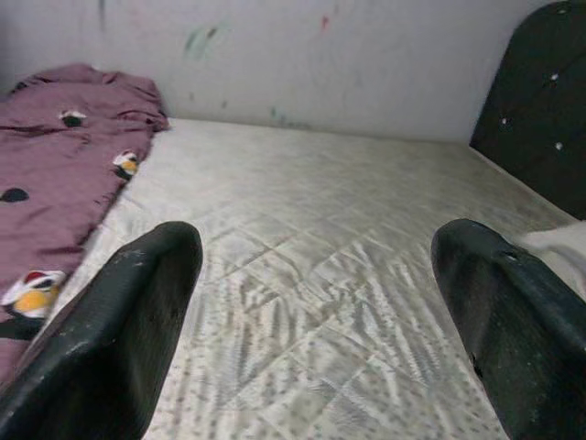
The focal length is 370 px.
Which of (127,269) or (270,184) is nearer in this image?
(127,269)

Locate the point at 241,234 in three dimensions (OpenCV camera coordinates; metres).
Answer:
(-0.115, 0.027, 0.774)

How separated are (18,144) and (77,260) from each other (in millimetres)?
494

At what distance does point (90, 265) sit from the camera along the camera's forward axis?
2.106 ft

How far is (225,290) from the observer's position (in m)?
0.634

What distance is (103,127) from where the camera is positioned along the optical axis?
1042 millimetres

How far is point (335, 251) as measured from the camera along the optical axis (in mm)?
769

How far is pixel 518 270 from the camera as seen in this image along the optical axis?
7.0 cm

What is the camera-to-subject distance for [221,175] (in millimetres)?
990

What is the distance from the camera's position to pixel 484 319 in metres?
0.077

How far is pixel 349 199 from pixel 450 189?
0.368m

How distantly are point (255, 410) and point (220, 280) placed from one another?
24.5 centimetres

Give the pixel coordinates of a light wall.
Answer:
(293,54)

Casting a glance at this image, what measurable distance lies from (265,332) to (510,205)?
882 mm

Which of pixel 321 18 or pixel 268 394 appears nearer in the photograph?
pixel 268 394

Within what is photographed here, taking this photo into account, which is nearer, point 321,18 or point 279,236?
point 279,236

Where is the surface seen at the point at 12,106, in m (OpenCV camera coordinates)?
(-0.784, -0.318, 1.018)

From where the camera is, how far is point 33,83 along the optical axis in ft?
3.720
